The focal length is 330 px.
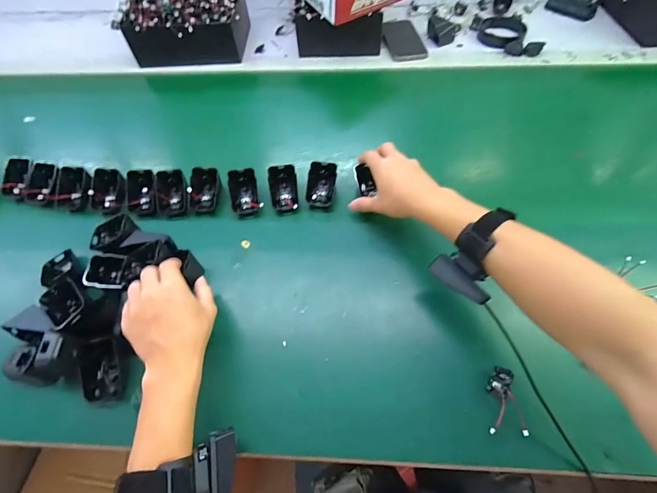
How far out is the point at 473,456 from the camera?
0.347 metres

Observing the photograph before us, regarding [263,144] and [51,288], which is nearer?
[51,288]

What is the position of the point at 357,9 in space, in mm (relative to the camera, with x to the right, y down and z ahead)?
(54, -447, 626)

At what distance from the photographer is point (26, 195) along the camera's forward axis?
0.540 metres

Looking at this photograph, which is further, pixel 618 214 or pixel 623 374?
pixel 618 214

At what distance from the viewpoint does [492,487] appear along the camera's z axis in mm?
431

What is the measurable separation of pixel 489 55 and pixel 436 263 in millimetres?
592

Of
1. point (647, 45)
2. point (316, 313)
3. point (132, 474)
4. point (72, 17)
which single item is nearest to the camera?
point (132, 474)

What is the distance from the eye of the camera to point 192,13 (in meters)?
0.659

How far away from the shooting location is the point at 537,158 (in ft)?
3.248

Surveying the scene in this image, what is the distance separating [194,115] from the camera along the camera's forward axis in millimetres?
1044

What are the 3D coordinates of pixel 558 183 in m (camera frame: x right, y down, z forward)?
(0.689, -0.189, 0.995)

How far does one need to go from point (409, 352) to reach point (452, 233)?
15.1cm

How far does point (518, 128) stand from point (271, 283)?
85.7 cm

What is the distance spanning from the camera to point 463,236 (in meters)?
0.348

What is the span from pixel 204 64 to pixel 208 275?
514 millimetres

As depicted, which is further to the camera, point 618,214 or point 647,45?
point 618,214

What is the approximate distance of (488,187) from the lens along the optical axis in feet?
3.544

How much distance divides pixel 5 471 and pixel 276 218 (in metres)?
0.663

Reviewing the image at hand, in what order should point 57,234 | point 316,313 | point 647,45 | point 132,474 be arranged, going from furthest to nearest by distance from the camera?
point 647,45
point 57,234
point 316,313
point 132,474

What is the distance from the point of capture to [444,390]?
38.1 cm

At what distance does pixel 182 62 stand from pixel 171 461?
72.0 centimetres

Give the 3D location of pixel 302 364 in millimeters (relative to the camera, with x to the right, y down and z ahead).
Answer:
(-32, 141, 399)
